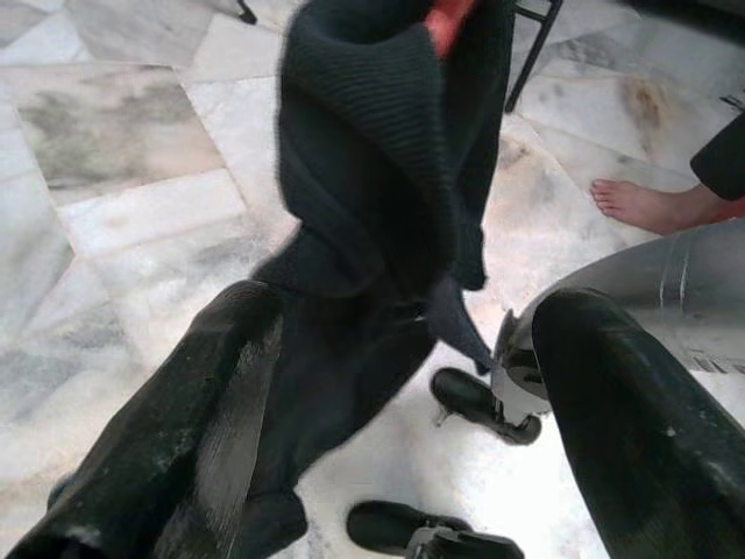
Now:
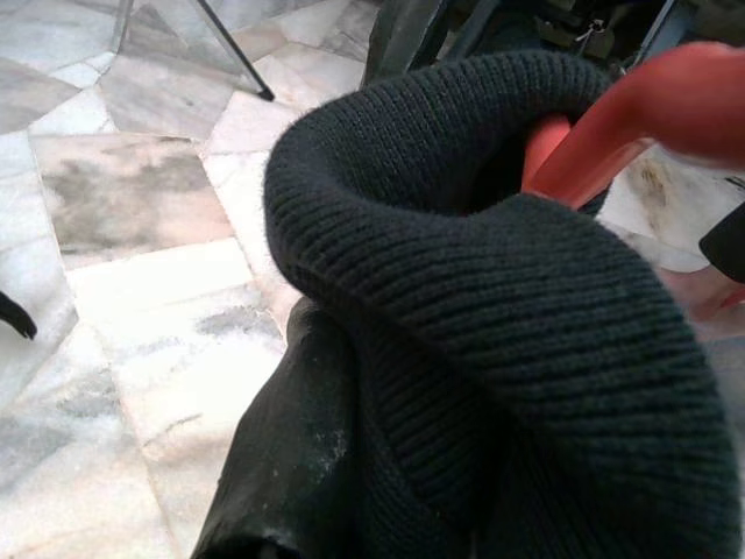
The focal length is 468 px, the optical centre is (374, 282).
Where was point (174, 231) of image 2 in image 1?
[163, 163]
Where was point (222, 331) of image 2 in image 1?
[220, 262]
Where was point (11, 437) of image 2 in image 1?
[21, 368]
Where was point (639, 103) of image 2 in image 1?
out of view
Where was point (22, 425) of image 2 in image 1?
[31, 357]
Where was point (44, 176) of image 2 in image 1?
[21, 109]
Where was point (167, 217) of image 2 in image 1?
[154, 149]
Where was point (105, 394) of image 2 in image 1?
[109, 325]
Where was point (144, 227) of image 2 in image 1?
[132, 160]
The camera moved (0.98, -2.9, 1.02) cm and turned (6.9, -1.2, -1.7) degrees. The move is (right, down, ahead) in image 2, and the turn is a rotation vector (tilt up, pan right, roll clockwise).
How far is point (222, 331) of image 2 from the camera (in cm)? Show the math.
Same point in image 1: (220, 262)
Lens distortion: small
Without the rotation = (220, 262) rotated by (-6.9, 1.2, 1.7) degrees = (230, 314)
Shift in y = 314 - 331 = -17 px
Pixels from centre = 314 - 282 = 32 px
Depth = (focal length * move down - pixels from centre * move ahead) / shift = (468 * (-2.9) - 32 * 1.02) / (-17) = (-1357.2 - 32.64) / (-17) = -1389.84 / (-17) = 81.8 cm
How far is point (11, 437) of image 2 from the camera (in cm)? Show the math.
Same point in image 1: (21, 368)
Lens distortion: small
Without the rotation = (21, 368) rotated by (-6.9, 1.2, 1.7) degrees = (23, 415)
Shift in y = 415 - 437 = -22 px
Pixels from centre = 415 - 282 = 133 px
Depth = (focal length * move down - pixels from centre * move ahead) / shift = (468 * (-2.9) - 133 * 1.02) / (-22) = (-1357.2 - 135.66) / (-22) = -1492.86 / (-22) = 67.9 cm
